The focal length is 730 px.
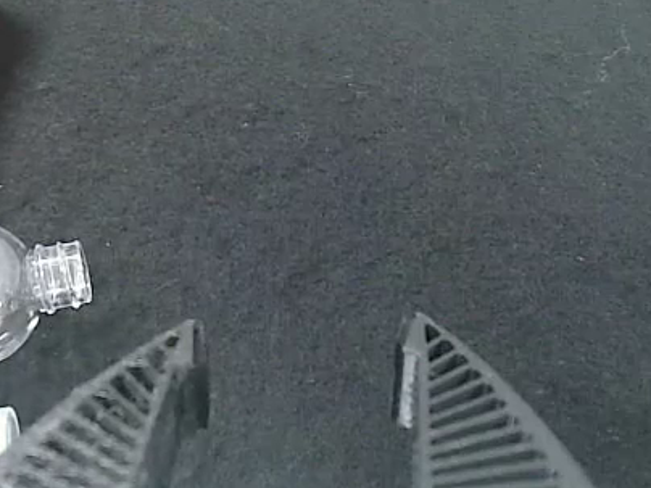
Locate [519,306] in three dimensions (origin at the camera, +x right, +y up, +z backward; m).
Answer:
(0.059, -0.019, -0.230)

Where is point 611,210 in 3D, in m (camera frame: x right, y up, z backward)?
(0.094, 0.011, -0.253)

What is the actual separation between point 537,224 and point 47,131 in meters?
0.173

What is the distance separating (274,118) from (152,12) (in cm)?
7.8

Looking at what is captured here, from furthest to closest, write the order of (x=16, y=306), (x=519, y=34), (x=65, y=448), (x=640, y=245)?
(x=519, y=34), (x=640, y=245), (x=16, y=306), (x=65, y=448)

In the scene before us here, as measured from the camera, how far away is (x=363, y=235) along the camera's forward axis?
0.239 m

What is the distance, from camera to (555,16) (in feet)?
1.007

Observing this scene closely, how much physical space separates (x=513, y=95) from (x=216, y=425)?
0.542ft

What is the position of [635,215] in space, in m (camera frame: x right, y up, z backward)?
(0.102, 0.010, -0.253)

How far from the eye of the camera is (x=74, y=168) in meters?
0.246

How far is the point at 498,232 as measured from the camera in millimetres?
244

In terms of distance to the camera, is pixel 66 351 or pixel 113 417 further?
pixel 66 351

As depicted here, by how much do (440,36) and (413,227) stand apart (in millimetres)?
96

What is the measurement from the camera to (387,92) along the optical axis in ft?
0.907

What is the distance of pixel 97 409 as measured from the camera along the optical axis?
0.105 metres

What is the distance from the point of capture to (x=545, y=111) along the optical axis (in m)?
0.276

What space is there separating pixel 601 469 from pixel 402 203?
0.097 metres

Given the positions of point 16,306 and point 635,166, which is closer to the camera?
point 16,306

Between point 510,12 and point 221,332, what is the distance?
0.186 m

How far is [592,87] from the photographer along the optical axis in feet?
0.935

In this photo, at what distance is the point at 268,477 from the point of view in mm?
195

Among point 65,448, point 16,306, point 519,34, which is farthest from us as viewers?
point 519,34

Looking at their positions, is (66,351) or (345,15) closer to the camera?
(66,351)
